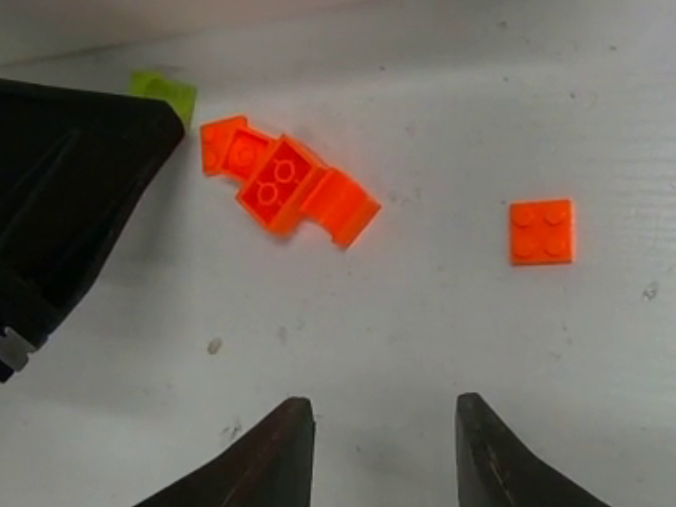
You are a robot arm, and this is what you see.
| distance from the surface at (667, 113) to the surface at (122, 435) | 19 cm |
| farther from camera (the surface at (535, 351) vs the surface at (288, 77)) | The surface at (288, 77) |
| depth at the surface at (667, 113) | 17 cm |
